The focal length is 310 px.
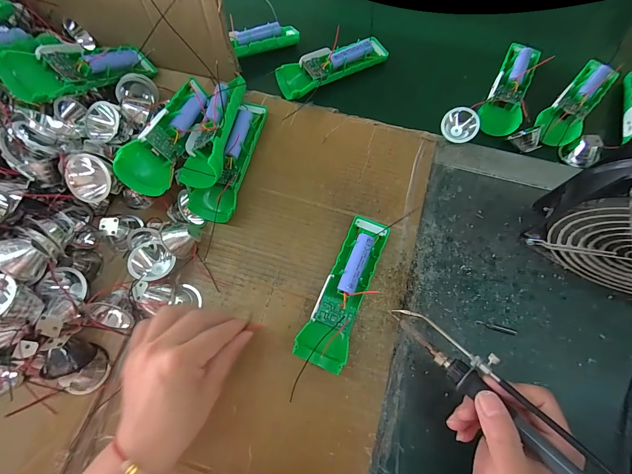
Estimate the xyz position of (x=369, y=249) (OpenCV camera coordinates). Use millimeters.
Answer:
(55, 13, 315)

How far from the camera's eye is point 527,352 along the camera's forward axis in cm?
31.5

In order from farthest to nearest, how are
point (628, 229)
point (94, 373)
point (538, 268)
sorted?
point (538, 268)
point (94, 373)
point (628, 229)

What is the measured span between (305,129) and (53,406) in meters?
0.392

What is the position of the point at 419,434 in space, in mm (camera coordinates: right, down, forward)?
(100, 191, 295)

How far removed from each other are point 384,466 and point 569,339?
225 mm

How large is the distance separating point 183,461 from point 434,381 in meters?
0.246

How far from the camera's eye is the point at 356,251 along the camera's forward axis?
0.318m

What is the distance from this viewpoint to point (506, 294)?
0.332 metres

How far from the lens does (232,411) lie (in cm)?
29.6

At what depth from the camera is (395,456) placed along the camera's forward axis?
0.950 feet

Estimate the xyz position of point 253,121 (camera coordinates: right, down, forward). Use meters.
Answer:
(-0.078, -0.144, 0.381)

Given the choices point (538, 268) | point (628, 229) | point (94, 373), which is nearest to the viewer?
point (628, 229)

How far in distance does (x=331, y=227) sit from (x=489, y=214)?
183mm

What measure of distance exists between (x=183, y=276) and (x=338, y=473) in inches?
9.70

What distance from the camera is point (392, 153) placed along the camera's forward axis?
37.6 cm

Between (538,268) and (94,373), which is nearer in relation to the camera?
(94,373)

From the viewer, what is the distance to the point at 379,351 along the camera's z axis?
1.031 feet

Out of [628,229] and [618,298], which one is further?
[618,298]

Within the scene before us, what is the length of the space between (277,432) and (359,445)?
7.9 cm

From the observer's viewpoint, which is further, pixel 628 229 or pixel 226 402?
pixel 226 402

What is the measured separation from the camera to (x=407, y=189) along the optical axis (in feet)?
1.192

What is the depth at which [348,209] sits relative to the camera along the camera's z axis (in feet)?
1.187
